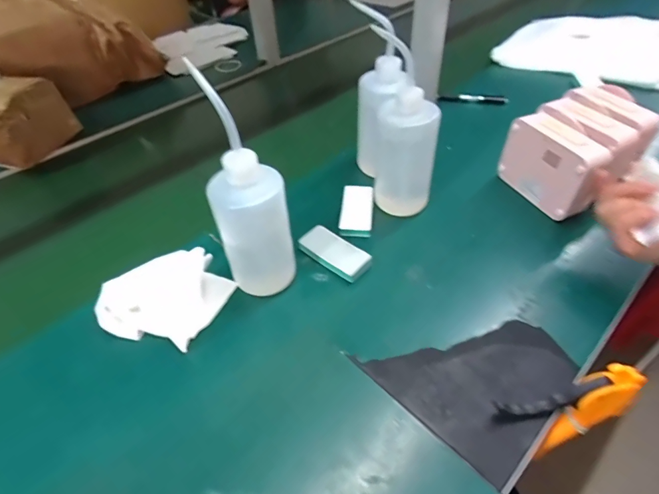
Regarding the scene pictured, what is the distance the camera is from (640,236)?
0.399 metres

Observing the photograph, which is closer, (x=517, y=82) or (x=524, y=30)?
(x=517, y=82)

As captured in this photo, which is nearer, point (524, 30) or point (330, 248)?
point (330, 248)

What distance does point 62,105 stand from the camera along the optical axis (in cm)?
73.5

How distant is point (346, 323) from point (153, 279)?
240mm

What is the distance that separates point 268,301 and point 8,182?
1.788 feet

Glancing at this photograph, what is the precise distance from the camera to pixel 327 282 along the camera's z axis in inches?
19.38

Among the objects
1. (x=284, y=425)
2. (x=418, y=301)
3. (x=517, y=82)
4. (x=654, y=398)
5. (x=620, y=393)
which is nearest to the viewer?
(x=620, y=393)

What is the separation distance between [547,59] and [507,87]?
29.8 centimetres

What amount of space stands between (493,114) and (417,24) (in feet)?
0.793

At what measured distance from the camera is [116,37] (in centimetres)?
82.6

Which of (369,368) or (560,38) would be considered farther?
(560,38)

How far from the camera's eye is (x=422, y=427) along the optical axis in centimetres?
37.0

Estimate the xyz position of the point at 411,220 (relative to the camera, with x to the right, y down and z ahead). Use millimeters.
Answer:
(115, -37, 565)

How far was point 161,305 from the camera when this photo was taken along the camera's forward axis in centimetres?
46.7

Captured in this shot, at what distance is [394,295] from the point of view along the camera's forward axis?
1.567ft

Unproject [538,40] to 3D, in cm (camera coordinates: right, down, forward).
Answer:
(55.7, -55.2, 107.6)

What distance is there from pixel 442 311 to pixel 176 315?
0.303 m

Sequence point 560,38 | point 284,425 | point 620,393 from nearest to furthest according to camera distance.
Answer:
point 620,393 → point 284,425 → point 560,38

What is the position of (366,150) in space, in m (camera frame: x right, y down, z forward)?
(0.052, -0.136, 0.567)

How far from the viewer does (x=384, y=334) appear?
0.450 metres

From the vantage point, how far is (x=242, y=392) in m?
0.425

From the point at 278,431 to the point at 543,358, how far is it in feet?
0.914
